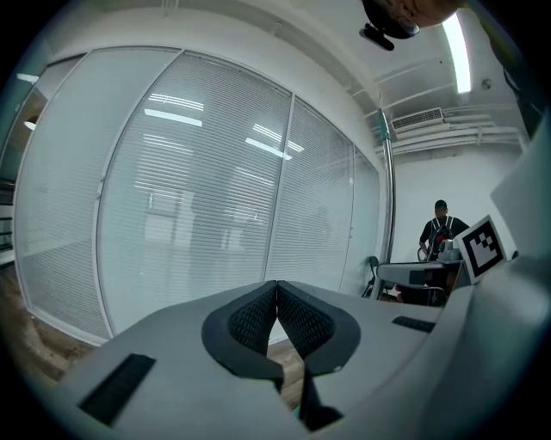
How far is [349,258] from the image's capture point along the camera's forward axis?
1448 mm

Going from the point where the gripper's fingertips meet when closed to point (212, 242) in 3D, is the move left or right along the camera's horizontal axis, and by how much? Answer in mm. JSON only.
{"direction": "left", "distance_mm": 364}

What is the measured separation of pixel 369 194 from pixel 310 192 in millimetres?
1345

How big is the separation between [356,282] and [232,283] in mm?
1803

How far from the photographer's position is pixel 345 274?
142.2 centimetres

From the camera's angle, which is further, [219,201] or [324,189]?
[324,189]

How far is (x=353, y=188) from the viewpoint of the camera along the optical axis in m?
1.430

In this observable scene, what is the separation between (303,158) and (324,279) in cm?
115.9

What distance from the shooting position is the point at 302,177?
0.995 metres

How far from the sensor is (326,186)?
1.152 meters

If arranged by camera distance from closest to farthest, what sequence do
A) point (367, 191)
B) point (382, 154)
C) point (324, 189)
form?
point (324, 189) → point (367, 191) → point (382, 154)

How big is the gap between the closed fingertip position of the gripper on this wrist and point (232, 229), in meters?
0.683

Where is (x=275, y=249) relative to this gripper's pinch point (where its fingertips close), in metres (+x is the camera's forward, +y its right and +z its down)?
(0.781, -0.006, 0.157)

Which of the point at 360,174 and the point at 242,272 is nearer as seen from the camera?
the point at 242,272

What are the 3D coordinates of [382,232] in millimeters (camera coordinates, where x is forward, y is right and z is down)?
(1959, 1935, 234)

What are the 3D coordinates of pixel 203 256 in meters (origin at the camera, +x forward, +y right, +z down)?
(0.659, -0.403, 0.208)

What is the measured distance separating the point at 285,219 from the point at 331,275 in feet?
2.855

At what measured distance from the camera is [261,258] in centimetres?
84.4

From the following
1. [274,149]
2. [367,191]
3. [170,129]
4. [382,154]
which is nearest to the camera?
[170,129]

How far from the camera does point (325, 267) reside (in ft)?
3.926

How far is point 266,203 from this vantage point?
2.779ft

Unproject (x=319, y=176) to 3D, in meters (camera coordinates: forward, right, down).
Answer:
(1.101, 0.396, -0.387)

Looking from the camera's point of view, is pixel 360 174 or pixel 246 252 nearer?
pixel 246 252

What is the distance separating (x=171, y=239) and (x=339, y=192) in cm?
144.9

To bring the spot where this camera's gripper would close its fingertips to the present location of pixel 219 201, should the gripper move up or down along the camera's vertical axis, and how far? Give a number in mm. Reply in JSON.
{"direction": "up", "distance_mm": 156}

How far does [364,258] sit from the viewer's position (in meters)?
1.713

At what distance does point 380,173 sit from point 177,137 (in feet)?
9.894
